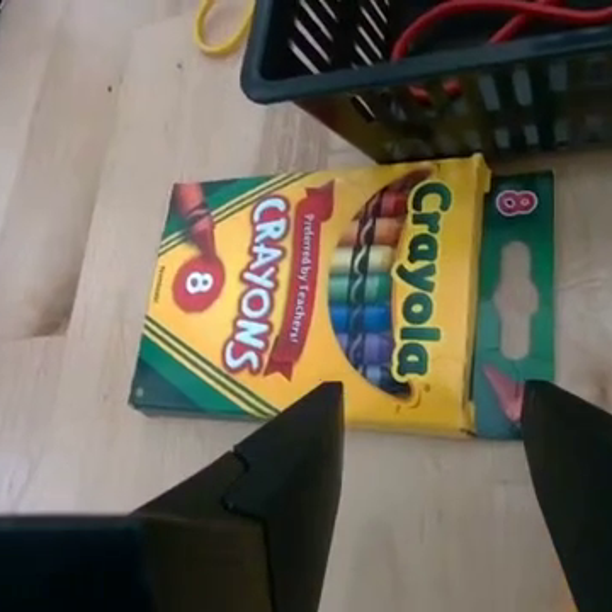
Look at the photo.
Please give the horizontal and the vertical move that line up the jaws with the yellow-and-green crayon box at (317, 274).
Adjust 1.0 in to the left and 0.5 in up.
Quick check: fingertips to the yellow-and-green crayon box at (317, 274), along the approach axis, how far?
Around 1.6 in forward.
